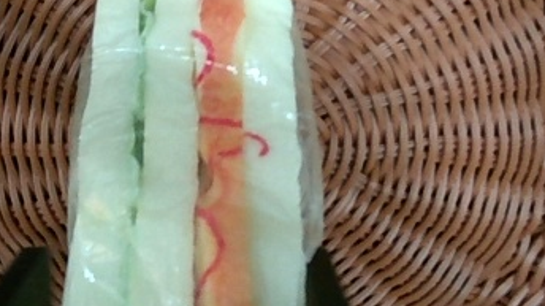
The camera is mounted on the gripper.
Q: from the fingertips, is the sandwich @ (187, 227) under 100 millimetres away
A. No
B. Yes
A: B
